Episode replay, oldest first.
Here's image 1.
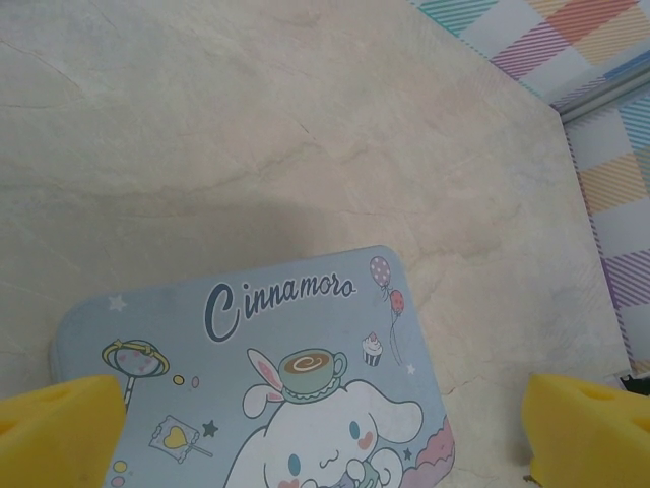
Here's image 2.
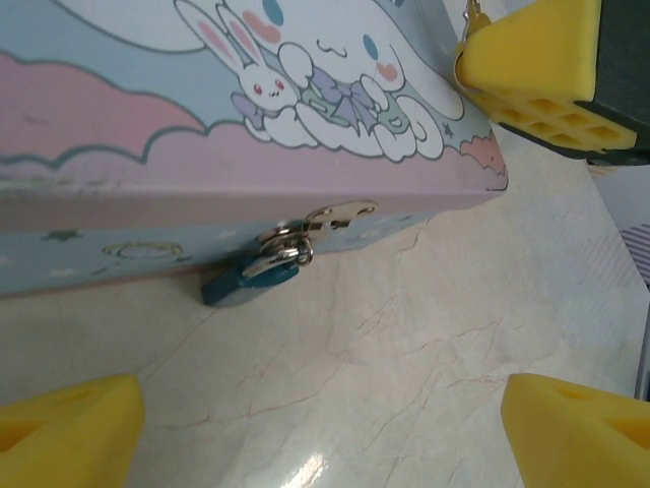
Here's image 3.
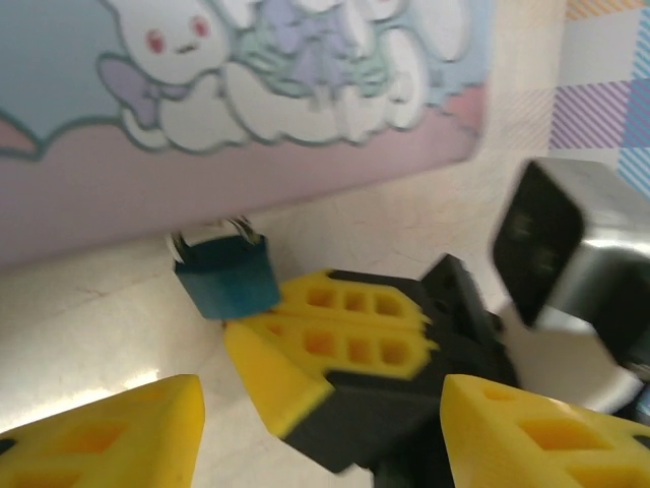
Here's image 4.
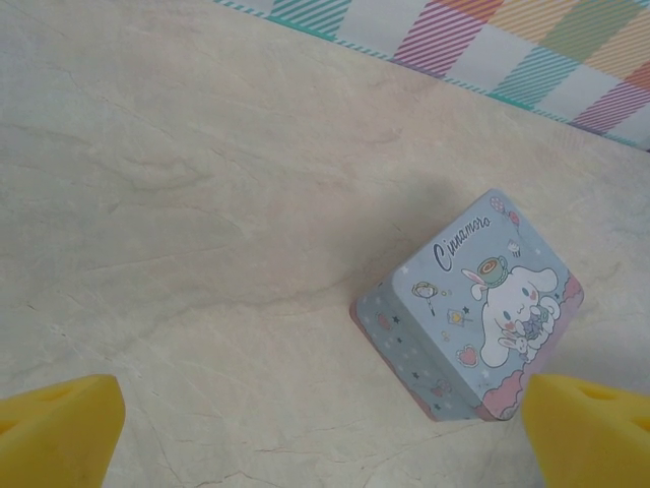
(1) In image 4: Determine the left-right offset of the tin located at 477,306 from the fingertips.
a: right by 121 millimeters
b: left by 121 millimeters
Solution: a
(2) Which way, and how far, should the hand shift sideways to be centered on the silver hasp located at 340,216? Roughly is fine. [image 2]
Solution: right by 5 millimeters
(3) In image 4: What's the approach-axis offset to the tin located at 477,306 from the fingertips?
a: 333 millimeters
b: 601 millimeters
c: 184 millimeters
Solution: c
